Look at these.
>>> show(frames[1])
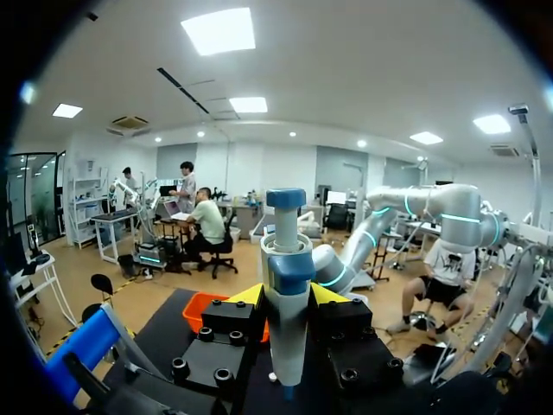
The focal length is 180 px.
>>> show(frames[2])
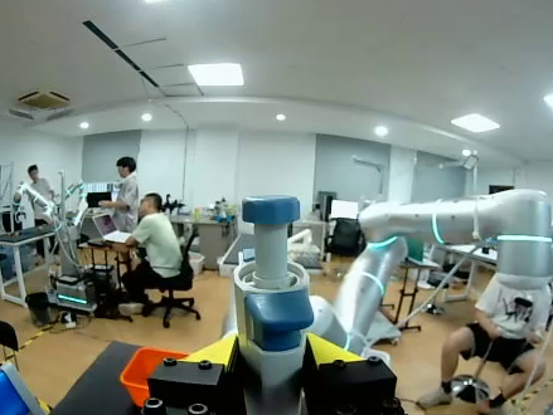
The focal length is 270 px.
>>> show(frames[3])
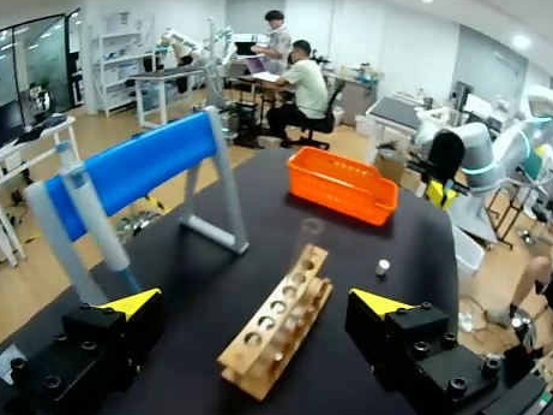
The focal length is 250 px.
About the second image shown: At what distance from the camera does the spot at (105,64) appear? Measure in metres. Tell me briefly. I'd estimate 2.19 metres.
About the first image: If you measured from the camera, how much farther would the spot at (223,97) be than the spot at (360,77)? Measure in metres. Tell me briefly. About 0.75 metres.
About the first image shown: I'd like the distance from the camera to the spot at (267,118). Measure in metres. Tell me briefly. It's roughly 3.41 metres from the lens.
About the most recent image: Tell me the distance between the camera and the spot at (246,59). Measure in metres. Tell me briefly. It's 2.38 metres away.
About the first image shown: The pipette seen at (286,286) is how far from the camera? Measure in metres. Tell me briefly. Approximately 0.08 metres.
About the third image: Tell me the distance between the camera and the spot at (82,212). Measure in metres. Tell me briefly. 0.19 metres.
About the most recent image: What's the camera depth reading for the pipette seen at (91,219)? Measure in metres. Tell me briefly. Somewhere near 0.20 metres.
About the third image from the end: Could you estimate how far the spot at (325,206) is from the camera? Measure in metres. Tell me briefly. It's 4.98 metres away.
